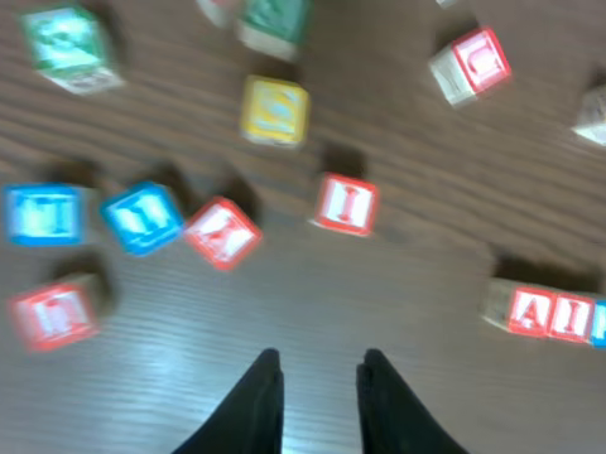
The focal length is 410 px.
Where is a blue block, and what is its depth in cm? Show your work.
Location: (143, 216)
Endpoints: (114, 234), (174, 201)
Size in the image = sqrt((174 - 114)^2 + (234 - 201)^2) = 68 px
Physical size: about 3.6 cm
Depth = focal length * physical size / size in the image = 410 * 3.6 / 68 = 21.7 cm
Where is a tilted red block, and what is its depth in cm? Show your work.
Location: (220, 232)
Endpoints: (199, 210), (245, 256)
Size in the image = sqrt((245 - 199)^2 + (256 - 210)^2) = 65 px
Physical size: about 3.6 cm
Depth = focal length * physical size / size in the image = 410 * 3.6 / 65 = 22.7 cm
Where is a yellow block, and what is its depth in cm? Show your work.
Location: (275, 110)
Endpoints: (271, 144), (280, 80)
Size in the image = sqrt((280 - 271)^2 + (144 - 80)^2) = 65 px
Physical size: about 3.5 cm
Depth = focal length * physical size / size in the image = 410 * 3.5 / 65 = 22.1 cm
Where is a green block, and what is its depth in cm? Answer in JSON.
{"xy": [68, 46], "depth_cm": 20.7}
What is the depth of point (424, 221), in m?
0.279
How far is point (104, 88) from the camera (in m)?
0.239
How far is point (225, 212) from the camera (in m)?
0.225
